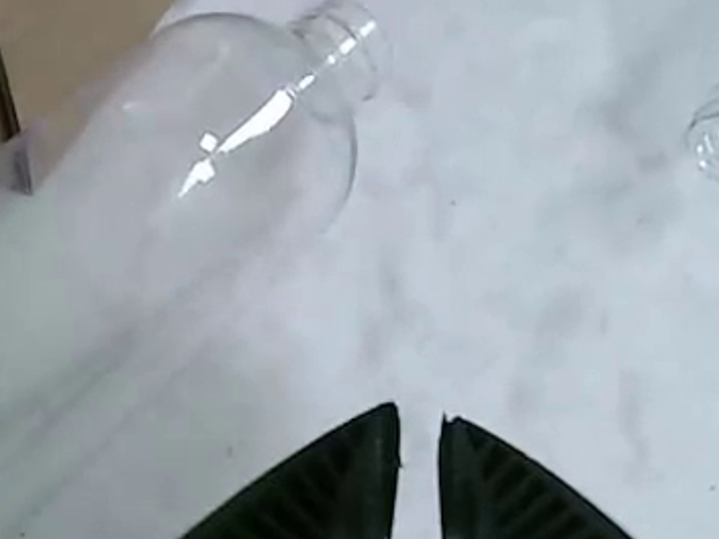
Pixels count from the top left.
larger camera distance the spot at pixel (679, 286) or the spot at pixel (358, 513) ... the spot at pixel (679, 286)
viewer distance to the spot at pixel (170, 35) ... 19.9 centimeters
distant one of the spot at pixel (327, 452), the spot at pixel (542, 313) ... the spot at pixel (542, 313)
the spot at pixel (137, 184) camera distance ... 18.4 centimeters
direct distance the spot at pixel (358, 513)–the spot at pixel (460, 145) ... 10.6 centimeters
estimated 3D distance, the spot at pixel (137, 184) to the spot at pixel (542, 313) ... 8.4 centimeters
